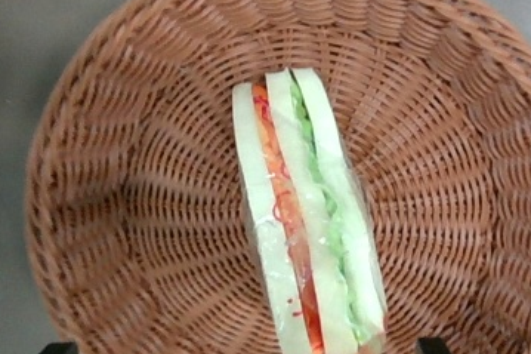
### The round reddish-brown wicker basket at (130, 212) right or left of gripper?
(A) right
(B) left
(B)

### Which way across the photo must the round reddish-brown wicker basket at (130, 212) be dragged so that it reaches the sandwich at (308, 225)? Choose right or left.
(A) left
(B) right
(B)

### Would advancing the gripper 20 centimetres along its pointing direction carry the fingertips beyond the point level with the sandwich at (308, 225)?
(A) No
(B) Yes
(B)

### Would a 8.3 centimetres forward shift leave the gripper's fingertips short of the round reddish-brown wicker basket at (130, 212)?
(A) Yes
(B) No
(A)

